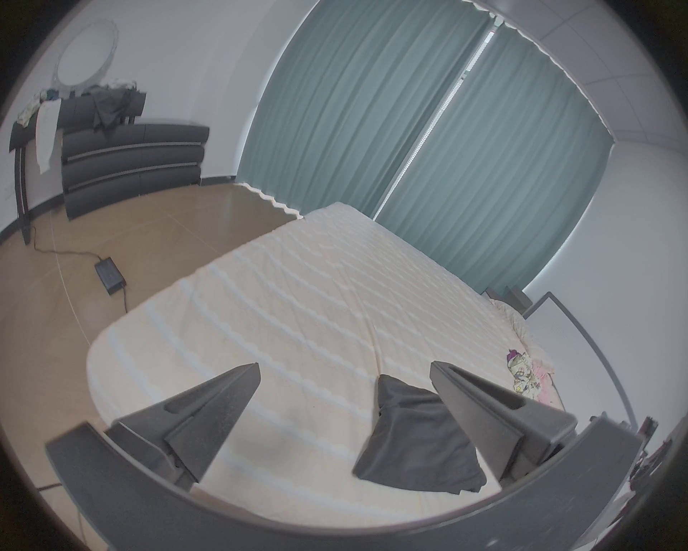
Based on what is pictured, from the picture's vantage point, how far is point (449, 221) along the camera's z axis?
1494 millimetres

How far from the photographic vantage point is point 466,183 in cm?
129.9

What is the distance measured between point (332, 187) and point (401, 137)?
75.0 centimetres

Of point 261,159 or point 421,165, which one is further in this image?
point 261,159

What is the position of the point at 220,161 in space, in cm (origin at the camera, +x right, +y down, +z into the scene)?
(-119.5, -110.8, 143.2)

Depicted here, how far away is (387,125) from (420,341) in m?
1.624

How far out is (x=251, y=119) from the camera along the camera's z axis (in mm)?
1392

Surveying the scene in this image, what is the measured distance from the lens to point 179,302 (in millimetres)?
247

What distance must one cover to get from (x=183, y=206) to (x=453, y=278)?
2.090 meters

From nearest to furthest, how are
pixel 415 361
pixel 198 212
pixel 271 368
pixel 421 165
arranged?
1. pixel 271 368
2. pixel 415 361
3. pixel 198 212
4. pixel 421 165

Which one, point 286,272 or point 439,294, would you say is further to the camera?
point 439,294

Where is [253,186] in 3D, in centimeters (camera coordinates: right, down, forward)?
(-98.5, -97.0, 178.9)

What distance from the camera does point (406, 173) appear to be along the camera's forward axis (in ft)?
4.578

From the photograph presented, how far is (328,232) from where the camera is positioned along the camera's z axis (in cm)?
77.4

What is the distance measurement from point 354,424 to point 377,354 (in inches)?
6.53

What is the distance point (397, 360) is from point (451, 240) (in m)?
1.537

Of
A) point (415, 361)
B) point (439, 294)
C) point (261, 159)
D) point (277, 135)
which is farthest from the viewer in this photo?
point (261, 159)

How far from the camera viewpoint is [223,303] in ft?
0.990

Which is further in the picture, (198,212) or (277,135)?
(277,135)

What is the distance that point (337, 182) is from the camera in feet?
5.240

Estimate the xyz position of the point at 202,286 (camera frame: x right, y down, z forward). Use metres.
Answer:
(-0.261, 0.020, 0.293)

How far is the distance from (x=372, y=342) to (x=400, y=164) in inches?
59.50

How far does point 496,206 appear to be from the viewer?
130.1cm
